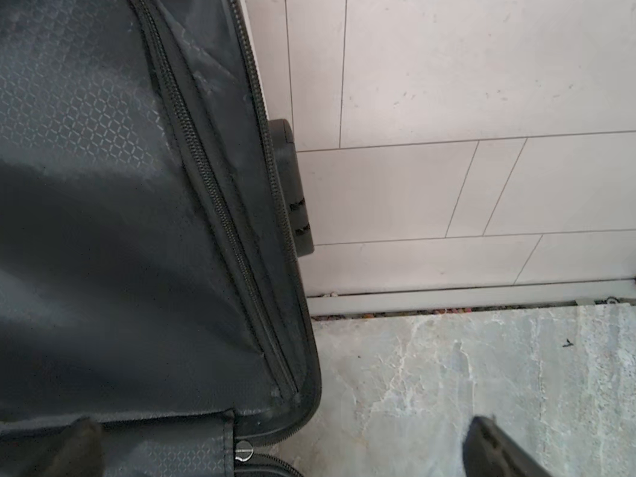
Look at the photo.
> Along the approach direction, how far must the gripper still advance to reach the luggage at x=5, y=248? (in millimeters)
Roughly 145 mm ahead of the tips.
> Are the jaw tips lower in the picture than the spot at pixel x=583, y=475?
No.
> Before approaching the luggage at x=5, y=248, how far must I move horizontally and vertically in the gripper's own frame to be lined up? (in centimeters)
Go 15.5 cm to the left and 3.9 cm down.
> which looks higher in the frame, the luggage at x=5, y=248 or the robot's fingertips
The luggage at x=5, y=248 is higher in the frame.
